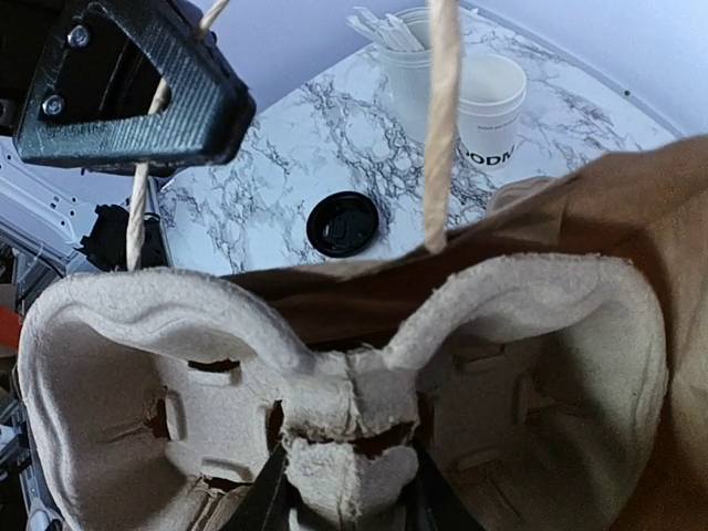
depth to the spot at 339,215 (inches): 19.2
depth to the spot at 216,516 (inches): 4.2
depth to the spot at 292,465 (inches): 2.8
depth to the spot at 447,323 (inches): 2.9
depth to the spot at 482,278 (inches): 3.0
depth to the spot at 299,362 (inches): 2.8
